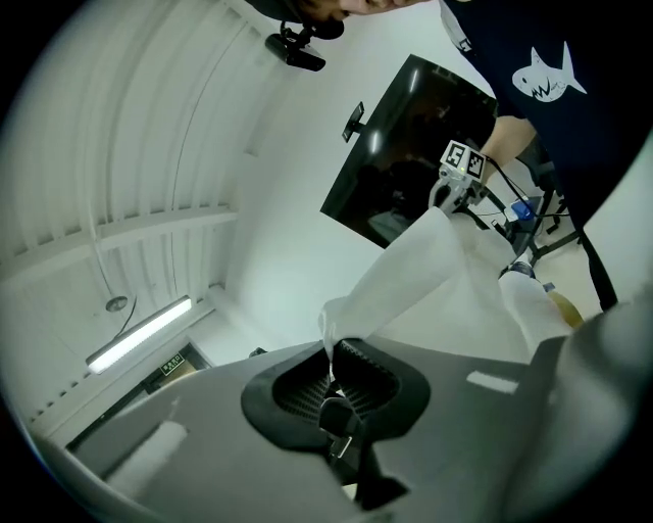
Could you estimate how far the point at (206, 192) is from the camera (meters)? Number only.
1.265
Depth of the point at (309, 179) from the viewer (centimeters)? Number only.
126.2
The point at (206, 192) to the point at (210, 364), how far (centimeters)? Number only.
222.1
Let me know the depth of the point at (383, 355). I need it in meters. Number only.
0.072
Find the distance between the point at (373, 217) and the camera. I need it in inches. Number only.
31.1
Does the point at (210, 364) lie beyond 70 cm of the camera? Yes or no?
yes
